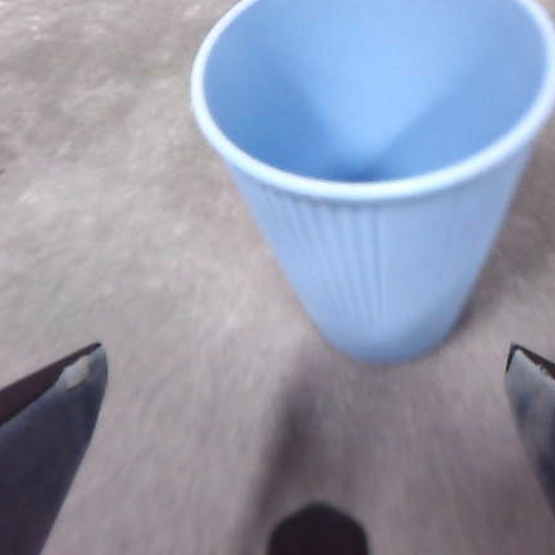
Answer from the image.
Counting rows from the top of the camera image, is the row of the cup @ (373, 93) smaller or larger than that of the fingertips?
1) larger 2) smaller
2

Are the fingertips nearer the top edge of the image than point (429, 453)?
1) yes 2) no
1

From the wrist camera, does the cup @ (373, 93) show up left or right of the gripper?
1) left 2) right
2

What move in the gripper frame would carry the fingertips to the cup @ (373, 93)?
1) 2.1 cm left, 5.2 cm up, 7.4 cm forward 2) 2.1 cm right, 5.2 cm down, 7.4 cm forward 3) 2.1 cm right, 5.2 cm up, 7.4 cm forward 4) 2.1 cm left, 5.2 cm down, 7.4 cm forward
3

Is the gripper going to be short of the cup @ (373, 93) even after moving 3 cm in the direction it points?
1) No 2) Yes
2

